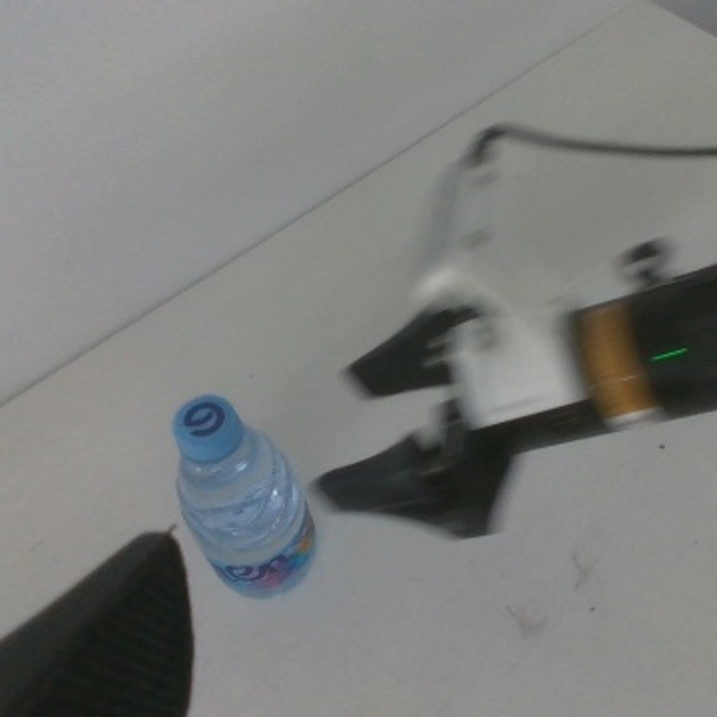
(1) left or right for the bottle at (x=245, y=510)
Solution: Left
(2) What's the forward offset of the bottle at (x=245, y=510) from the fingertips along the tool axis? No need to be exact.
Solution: 31 centimetres
